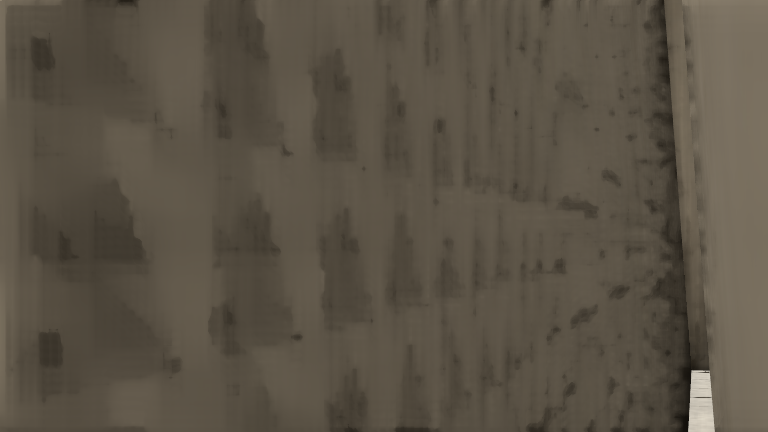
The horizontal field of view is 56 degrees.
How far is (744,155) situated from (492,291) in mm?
216

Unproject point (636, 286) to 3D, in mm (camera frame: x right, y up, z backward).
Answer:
(315, -88, -911)

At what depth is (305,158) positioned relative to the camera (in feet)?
0.508

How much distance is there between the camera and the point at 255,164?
0.449 ft

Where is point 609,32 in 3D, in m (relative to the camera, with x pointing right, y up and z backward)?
(0.252, 0.205, -0.814)

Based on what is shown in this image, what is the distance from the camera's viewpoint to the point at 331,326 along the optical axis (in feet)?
0.526

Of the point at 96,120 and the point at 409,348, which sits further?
the point at 409,348

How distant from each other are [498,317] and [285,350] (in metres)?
0.163

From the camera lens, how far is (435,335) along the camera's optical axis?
222 millimetres

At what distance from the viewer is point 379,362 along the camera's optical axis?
0.182 metres

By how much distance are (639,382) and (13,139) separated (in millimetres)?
866

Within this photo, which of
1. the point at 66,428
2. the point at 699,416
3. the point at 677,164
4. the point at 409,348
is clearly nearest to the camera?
the point at 66,428

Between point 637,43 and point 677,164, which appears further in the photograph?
point 677,164

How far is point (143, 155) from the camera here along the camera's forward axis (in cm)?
10.9

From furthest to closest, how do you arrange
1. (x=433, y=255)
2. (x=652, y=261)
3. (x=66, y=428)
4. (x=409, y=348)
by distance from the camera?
(x=652, y=261), (x=433, y=255), (x=409, y=348), (x=66, y=428)

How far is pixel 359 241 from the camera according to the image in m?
0.177

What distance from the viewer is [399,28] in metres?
0.212

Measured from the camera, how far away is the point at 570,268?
0.460m

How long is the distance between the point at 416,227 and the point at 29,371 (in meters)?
0.136

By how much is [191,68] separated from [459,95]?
0.154 m

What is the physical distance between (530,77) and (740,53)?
32.5cm

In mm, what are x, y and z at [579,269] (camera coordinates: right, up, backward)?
(132, -36, -493)

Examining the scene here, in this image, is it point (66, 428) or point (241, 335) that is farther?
point (241, 335)
